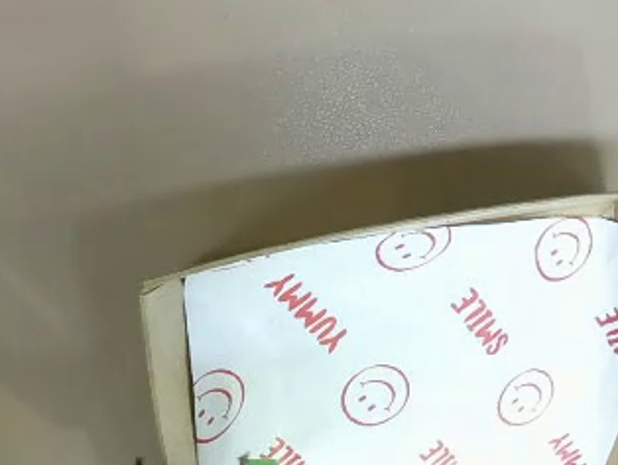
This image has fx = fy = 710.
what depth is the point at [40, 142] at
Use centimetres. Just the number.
14.1

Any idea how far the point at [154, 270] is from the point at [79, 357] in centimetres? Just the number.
2.8

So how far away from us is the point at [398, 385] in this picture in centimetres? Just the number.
17.6

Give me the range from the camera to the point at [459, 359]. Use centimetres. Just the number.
17.8

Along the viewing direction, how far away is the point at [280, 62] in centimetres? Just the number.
14.8

